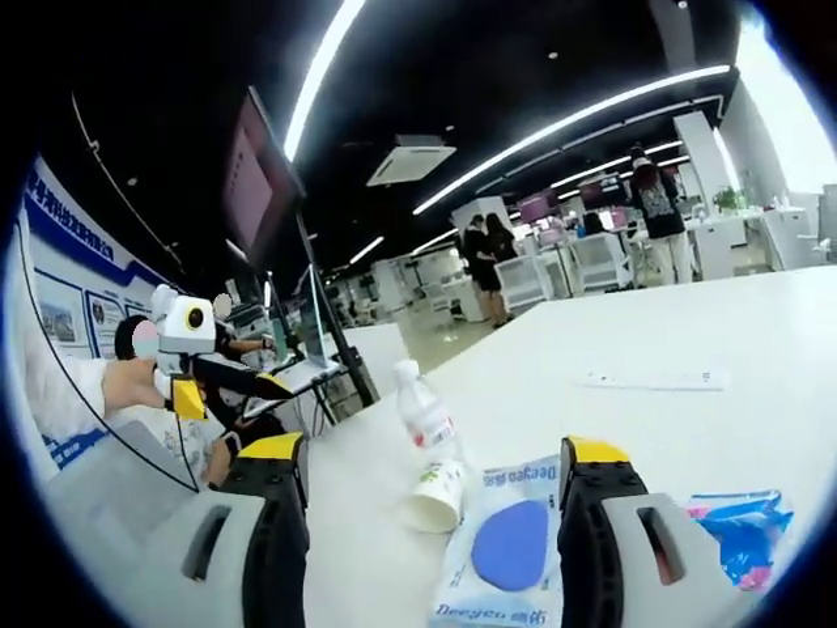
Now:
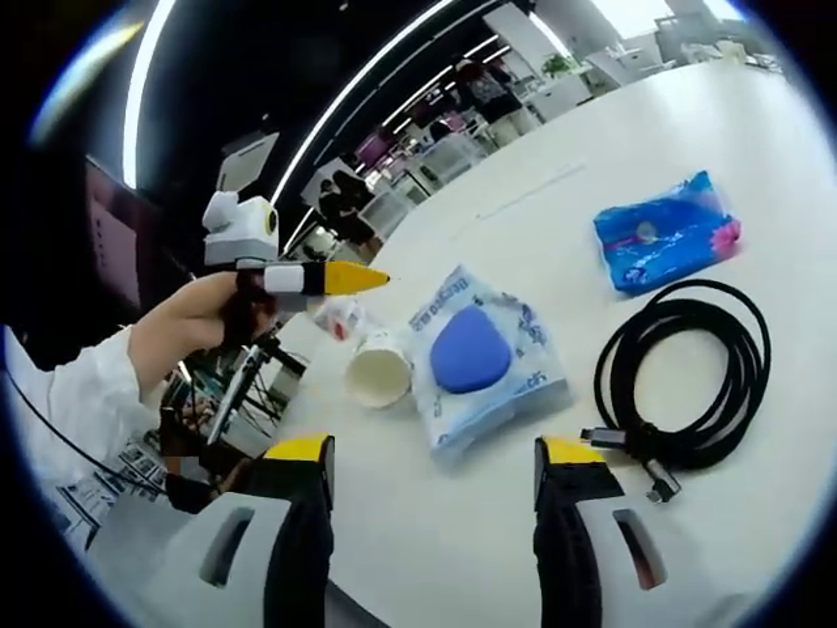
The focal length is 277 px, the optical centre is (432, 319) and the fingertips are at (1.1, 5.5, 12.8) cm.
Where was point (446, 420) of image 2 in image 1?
[456, 594]
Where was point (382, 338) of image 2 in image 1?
[450, 480]
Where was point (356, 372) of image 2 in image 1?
[409, 501]
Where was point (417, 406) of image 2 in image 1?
[445, 559]
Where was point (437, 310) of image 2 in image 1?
[514, 480]
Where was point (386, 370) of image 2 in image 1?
[436, 512]
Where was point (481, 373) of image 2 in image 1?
[505, 577]
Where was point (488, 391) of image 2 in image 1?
[500, 595]
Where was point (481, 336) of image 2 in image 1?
[530, 540]
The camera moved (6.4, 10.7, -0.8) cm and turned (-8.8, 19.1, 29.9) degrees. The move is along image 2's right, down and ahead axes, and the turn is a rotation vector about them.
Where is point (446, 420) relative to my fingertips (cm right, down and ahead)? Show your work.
In image 1: (456, 594)
Lens distortion: too large to triangulate
Estimated depth: about 21.0 cm
Right of the camera: about 1.1 cm
Down from the camera: about 8.1 cm
From the fingertips = (right, down, depth) - fingertips = (1.1, 8.1, 21.0) - (1.1, 5.5, 12.8) = (0.0, 2.6, 8.2) cm
Is that point where the fingertips would close? no
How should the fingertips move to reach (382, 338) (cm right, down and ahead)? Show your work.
In image 1: (450, 480)
Lens distortion: too large to triangulate
Estimated depth: about 30.9 cm
Right of the camera = (x - centre x) * depth / focal length = (382 - 432) * 30.9 / 277 = -5.6 cm
Down from the camera = (y - centre y) * depth / focal length = (338 - 319) * 30.9 / 277 = 2.1 cm
From the fingertips = (right, down, depth) - fingertips = (-5.6, 2.1, 30.9) - (1.1, 5.5, 12.8) = (-6.7, -3.4, 18.1) cm
Is that point where the fingertips would close? no
